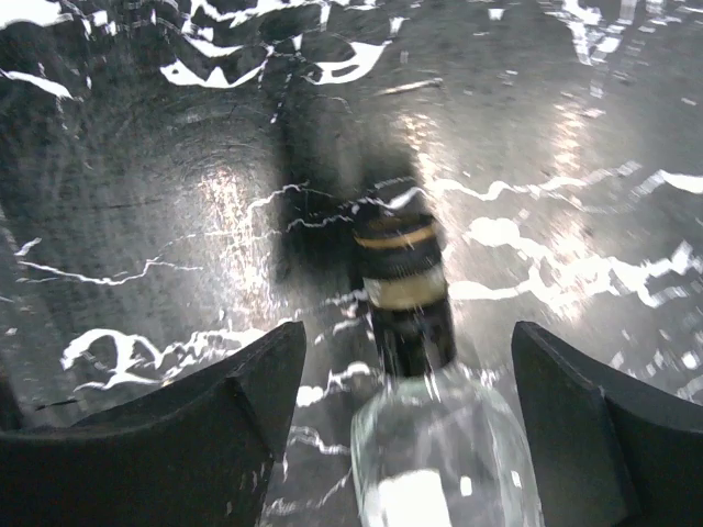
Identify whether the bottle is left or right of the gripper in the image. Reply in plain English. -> Right, that's it.
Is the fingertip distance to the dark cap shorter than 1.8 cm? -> no
